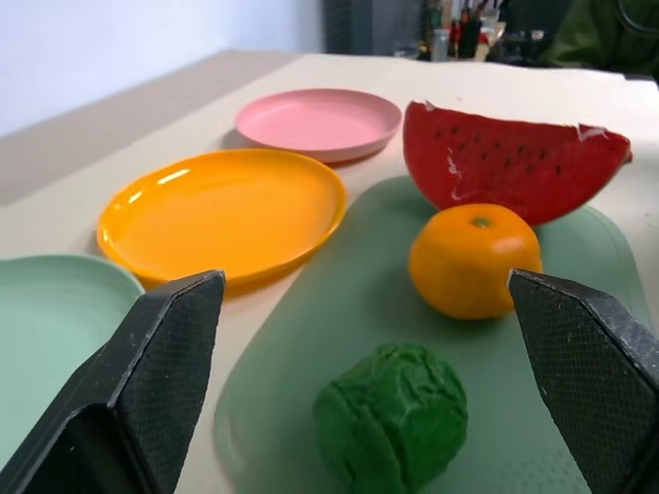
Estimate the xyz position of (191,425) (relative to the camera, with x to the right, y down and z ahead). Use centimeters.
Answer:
(-2.6, 3.4, 7.6)

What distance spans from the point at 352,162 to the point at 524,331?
0.347 m

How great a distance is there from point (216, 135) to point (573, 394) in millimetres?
496

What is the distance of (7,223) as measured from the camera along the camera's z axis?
35.9 cm

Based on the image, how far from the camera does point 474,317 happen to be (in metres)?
0.224

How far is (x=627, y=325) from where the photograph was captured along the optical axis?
2.65 inches

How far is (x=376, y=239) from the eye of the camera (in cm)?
30.8

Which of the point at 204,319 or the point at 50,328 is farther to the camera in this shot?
the point at 50,328

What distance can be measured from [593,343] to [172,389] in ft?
0.241

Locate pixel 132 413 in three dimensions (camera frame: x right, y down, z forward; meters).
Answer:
(-0.029, 0.024, 0.059)

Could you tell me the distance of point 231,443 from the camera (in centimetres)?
18.7

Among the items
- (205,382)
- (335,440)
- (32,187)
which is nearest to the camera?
(205,382)

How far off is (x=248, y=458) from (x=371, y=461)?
68 millimetres

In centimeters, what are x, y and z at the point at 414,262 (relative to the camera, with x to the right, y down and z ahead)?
(4.8, 0.8, 23.2)

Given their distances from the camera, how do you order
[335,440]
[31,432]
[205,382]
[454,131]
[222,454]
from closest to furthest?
1. [31,432]
2. [205,382]
3. [335,440]
4. [222,454]
5. [454,131]

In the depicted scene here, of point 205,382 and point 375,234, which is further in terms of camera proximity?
point 375,234

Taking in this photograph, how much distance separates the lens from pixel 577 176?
0.862 feet

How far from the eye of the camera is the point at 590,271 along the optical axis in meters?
0.270

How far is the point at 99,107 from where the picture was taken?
629mm

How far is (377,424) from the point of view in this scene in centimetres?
14.0

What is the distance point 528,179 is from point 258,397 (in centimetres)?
22.7

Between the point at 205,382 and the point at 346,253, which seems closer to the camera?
the point at 205,382
